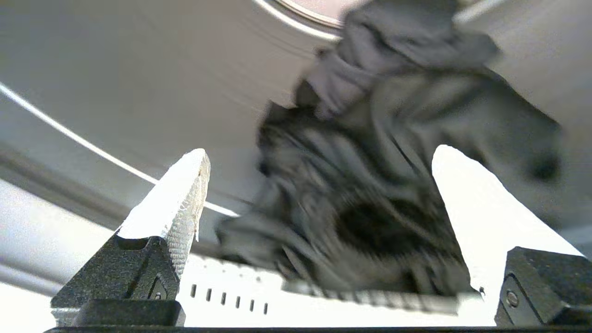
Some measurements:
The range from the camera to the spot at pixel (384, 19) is 9.6 inches.
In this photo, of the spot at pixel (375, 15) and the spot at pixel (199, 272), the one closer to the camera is the spot at pixel (199, 272).
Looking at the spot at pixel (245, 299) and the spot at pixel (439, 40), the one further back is the spot at pixel (439, 40).
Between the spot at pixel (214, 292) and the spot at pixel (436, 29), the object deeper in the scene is the spot at pixel (436, 29).
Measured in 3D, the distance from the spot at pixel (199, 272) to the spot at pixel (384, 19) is 9.4 inches.
